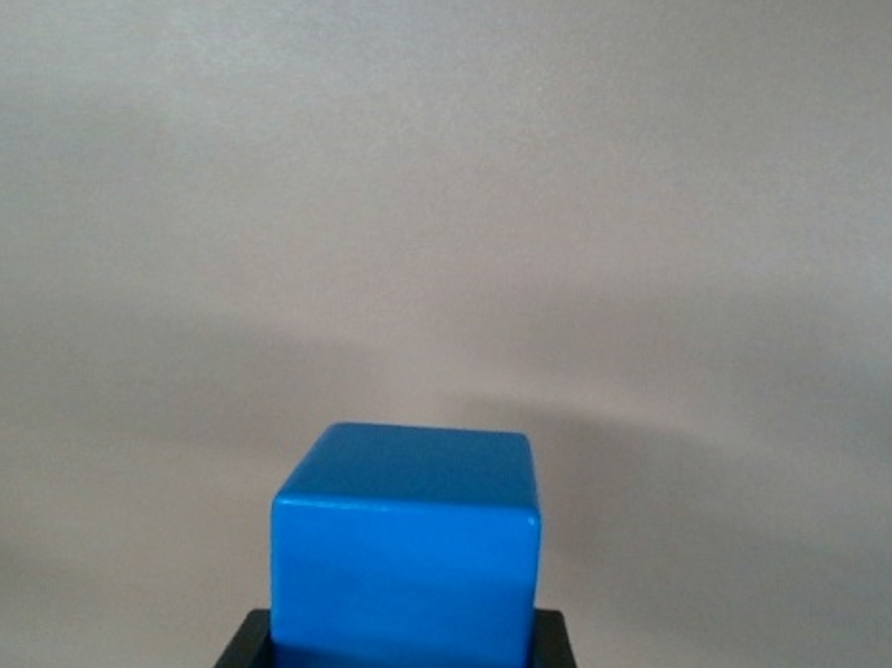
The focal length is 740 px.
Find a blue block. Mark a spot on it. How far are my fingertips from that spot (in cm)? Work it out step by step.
Where the fingertips would meet: pixel (409, 651), depth ≈ 16.4 cm
Blue block: pixel (404, 527), depth ≈ 13.4 cm
Ahead = object depth − fingertip depth = 13.4 − 16.4 = -3.0 cm
Right of the fingertips ≈ 0.1 cm
Down from the fingertips ≈ -3.3 cm
Distance = √(ahead² + right² + down²) = √((-3.0)² + 0.1² + (-3.3)²) = 4.5 cm
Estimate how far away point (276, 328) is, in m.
0.274
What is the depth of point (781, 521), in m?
0.273
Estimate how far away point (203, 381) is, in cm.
28.2
